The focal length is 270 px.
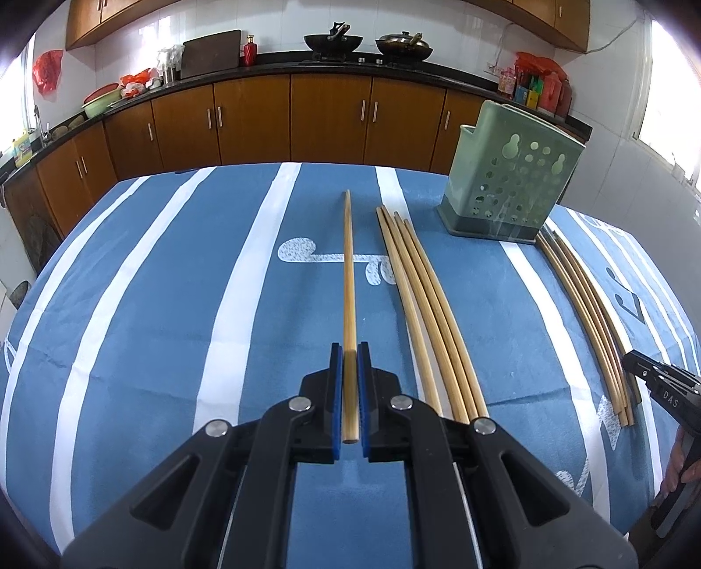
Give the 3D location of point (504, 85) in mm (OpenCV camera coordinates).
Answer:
(1108, -1430, 1276)

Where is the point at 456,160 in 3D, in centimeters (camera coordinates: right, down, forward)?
(10.9, -12.7, 23.8)

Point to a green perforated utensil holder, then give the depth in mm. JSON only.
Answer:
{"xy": [511, 175], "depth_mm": 207}

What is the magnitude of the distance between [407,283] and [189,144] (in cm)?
145.0

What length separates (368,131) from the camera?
1.179 meters

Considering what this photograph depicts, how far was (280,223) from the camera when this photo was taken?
24.9 cm

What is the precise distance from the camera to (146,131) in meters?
0.955

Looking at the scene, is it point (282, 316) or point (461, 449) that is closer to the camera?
point (461, 449)

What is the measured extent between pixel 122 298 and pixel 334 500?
0.220 metres

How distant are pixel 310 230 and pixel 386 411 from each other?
197 millimetres

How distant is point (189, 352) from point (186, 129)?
141.4cm

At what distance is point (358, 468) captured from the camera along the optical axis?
4.55 inches

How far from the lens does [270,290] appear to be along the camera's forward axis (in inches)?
7.56

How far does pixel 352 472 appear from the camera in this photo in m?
0.114

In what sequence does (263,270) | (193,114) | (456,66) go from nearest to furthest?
(263,270), (193,114), (456,66)

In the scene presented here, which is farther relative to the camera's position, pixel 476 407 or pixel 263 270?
pixel 263 270

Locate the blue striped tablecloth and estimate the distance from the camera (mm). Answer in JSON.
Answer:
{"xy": [167, 280], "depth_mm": 188}

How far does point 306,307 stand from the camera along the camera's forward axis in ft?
0.606

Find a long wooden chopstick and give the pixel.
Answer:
[348,272]

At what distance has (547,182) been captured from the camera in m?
0.208
